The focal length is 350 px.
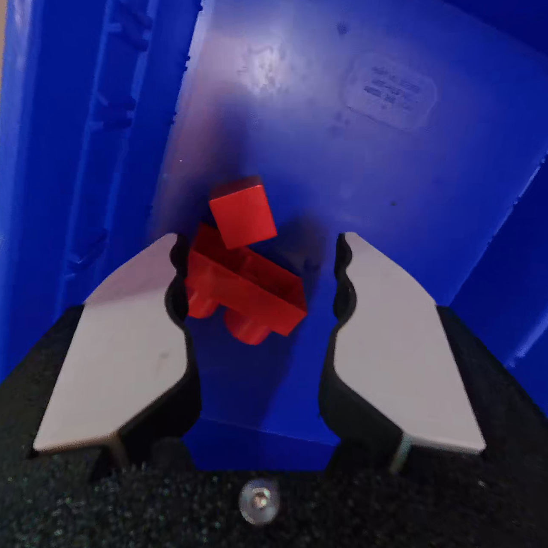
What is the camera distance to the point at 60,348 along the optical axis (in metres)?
0.076

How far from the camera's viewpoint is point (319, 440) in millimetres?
258

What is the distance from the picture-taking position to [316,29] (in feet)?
0.478

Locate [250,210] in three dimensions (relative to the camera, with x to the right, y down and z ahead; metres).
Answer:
(-0.011, -0.029, 0.151)

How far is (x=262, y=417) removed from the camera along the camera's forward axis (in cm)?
24.2

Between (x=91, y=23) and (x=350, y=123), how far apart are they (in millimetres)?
120

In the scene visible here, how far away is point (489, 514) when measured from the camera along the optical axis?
0.053 meters

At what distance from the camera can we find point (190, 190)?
6.65 inches

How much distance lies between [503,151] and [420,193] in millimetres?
45

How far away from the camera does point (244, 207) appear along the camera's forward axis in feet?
0.492

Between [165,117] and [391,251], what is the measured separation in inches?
5.32

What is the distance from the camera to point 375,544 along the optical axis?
46 mm

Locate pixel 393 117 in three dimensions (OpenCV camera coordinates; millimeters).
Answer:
(56, -76, 165)

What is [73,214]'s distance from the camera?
0.095 m

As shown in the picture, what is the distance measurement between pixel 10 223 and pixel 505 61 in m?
0.205

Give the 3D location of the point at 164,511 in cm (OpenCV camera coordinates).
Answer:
(-1.5, 3.3, 4.8)
